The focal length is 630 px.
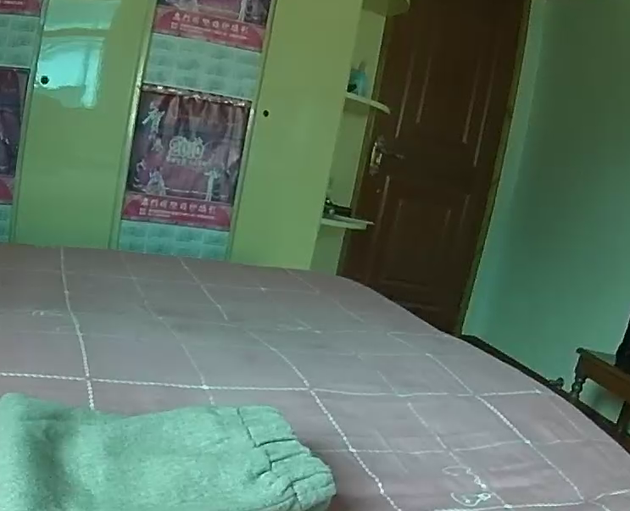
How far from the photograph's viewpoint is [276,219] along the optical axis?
255.5cm

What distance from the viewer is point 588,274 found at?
304.6 centimetres

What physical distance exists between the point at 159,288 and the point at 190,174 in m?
1.033

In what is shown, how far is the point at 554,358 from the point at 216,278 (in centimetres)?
221.1

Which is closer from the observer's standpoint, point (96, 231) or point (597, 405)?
point (96, 231)

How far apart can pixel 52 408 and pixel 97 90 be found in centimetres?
171.5

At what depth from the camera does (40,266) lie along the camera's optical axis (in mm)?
1387

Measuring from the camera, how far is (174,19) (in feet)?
7.174

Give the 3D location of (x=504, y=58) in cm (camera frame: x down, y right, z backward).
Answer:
(-117.8, 111.3, -347.6)

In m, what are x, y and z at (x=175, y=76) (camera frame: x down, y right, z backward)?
(-0.670, -0.482, -2.242)

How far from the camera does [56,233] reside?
2178mm

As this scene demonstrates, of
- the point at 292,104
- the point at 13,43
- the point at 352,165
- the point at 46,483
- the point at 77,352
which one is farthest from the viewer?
the point at 352,165

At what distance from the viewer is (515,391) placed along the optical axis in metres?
1.167

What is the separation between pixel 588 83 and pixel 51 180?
2.717 meters

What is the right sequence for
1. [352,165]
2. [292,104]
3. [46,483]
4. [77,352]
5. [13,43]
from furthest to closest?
[352,165]
[292,104]
[13,43]
[77,352]
[46,483]

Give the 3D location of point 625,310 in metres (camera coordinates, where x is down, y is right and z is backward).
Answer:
(0.191, 1.506, -2.818)

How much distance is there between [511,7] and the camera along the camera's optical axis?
3.433 meters

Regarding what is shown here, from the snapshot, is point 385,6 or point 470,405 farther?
point 385,6

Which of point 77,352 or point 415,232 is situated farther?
point 415,232

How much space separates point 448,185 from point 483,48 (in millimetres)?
826

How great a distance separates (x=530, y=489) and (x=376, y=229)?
258.0 cm

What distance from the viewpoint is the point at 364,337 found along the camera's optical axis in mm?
1323

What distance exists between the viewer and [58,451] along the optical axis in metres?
0.604
